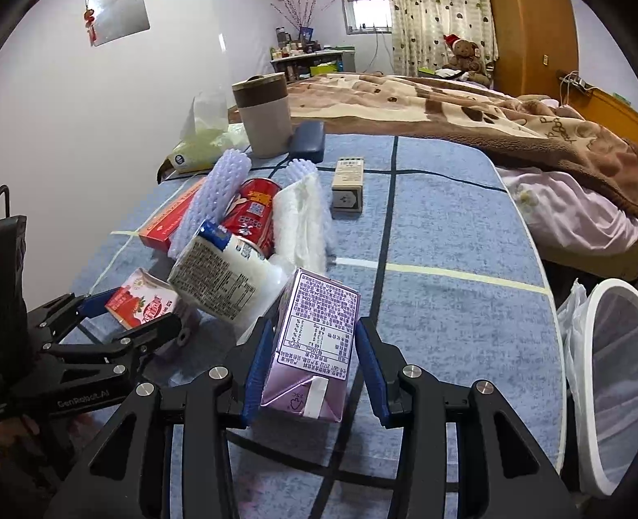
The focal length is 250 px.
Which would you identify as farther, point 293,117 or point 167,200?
point 293,117

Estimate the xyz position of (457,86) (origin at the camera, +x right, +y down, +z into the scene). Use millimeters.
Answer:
(804, -993, 1026)

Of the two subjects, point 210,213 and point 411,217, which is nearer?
point 210,213

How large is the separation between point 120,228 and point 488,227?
498 mm

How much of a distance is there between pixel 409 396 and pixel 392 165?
29.7 centimetres

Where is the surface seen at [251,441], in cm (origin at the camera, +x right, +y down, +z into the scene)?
(-3.9, 10.8, 11.7)

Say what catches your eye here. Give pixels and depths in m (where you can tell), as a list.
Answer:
- purple drink carton (317, 331): 0.109 m
- white lined bin (603, 380)

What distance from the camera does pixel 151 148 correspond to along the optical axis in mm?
1079

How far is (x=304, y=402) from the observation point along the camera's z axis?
3.53 inches

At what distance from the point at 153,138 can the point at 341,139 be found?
50.56 inches

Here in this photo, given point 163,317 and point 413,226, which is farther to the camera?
point 413,226

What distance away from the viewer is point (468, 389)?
0.226ft

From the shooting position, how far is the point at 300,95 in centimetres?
89.5

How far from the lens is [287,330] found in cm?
10.5

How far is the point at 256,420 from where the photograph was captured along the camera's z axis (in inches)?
5.00

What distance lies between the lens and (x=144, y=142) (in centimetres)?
102.6

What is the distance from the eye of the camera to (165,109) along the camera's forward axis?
1078mm

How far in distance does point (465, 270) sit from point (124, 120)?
1.489m
